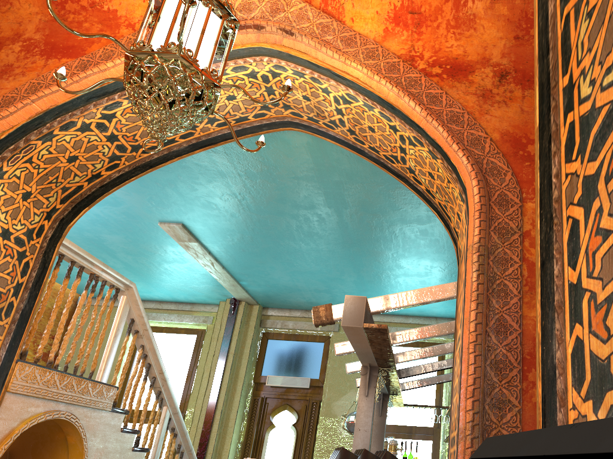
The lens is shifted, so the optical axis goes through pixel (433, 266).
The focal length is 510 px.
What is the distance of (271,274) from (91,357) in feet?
16.2

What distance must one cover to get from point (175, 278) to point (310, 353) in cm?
314

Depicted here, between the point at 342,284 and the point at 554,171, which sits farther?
the point at 342,284

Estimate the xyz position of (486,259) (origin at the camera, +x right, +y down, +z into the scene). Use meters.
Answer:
(0.37, -0.04, 3.30)

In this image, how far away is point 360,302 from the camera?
4116mm

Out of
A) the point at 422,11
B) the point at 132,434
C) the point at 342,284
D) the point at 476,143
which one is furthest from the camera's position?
the point at 342,284

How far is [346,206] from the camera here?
6.64 meters

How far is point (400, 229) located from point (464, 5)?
3.63 m

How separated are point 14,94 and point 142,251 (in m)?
5.18

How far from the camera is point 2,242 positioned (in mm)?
3954

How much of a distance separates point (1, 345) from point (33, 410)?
739 mm

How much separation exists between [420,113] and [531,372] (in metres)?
1.98

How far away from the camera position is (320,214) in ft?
22.6

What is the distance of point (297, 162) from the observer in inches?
225

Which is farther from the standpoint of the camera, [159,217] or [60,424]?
[159,217]

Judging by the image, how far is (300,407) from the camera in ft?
35.2

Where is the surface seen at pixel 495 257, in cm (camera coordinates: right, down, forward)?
(43, -5, 333)

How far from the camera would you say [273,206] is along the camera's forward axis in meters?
6.75

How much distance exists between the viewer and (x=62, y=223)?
454cm

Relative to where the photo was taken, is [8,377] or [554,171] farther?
[8,377]

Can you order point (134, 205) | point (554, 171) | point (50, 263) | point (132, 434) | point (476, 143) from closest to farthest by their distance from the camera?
point (554, 171)
point (476, 143)
point (50, 263)
point (132, 434)
point (134, 205)

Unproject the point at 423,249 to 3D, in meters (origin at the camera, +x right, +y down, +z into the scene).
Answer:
(-0.09, -0.25, 7.79)

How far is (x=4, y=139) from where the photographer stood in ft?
12.3
